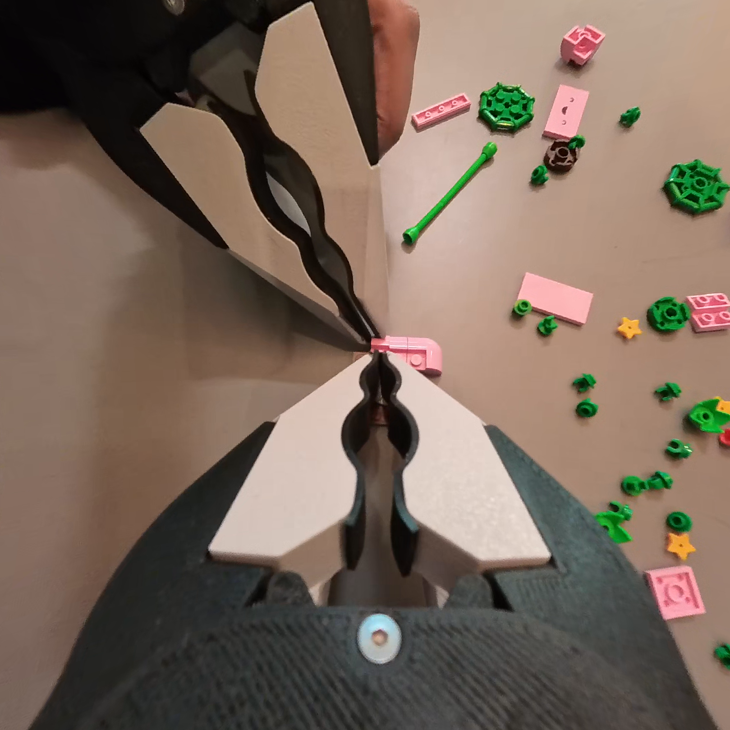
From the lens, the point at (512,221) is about 182 mm away.
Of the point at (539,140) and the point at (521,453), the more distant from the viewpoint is the point at (539,140).
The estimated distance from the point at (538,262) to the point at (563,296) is 21 mm.
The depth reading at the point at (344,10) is 104 mm.
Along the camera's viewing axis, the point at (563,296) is 167 mm out.
